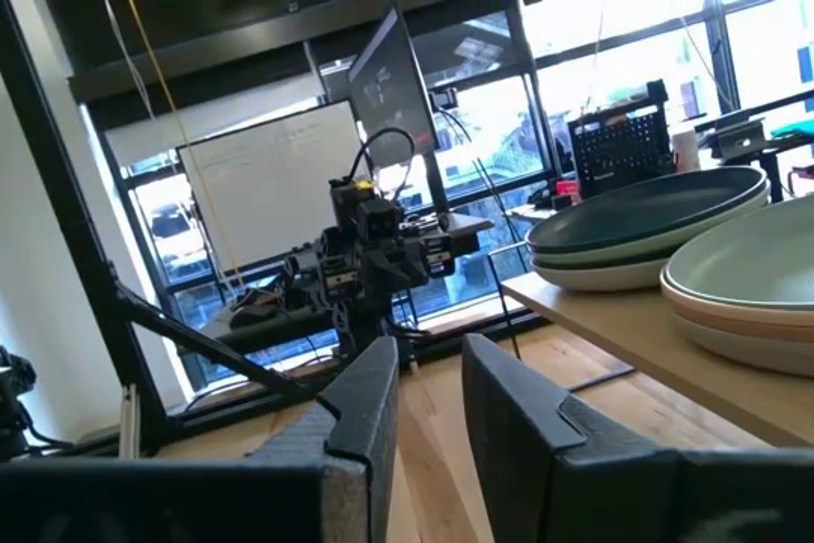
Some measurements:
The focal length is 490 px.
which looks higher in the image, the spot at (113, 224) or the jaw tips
The spot at (113, 224)
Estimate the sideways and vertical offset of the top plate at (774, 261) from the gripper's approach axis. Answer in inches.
Right 9 inches / down 2 inches
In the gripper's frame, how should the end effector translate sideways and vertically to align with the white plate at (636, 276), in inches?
Right 7 inches / down 3 inches
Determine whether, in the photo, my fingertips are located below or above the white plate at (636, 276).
Below
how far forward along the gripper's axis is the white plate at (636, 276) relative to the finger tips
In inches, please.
Around 10 inches
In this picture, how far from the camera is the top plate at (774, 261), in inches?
Around 12 inches
